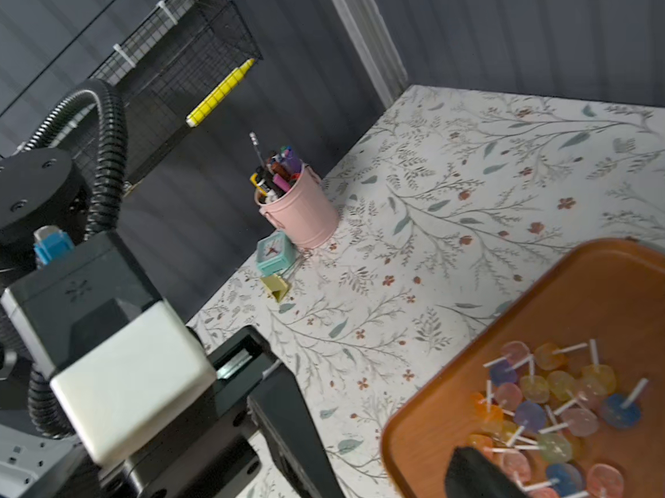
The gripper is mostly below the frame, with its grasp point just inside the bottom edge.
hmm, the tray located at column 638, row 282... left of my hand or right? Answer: right
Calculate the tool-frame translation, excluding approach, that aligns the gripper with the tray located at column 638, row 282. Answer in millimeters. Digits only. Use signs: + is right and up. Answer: 315, -86
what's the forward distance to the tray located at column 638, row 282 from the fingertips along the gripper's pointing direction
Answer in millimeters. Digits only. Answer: 232
